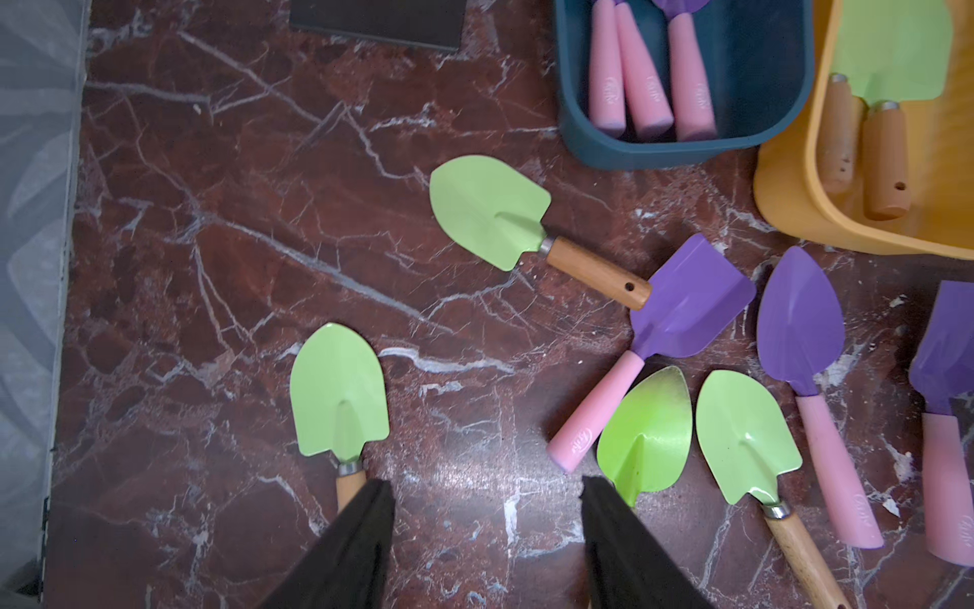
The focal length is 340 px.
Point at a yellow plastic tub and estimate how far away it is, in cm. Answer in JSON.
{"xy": [796, 206], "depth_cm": 24.4}
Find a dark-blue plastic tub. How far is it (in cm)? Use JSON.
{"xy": [752, 34], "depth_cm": 26.3}
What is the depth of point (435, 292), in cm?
28.7
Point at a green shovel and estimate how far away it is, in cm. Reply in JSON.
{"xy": [340, 407], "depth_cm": 28.0}
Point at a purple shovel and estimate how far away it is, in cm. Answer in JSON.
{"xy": [799, 315], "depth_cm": 27.9}
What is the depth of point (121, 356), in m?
0.288
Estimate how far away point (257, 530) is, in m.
0.287
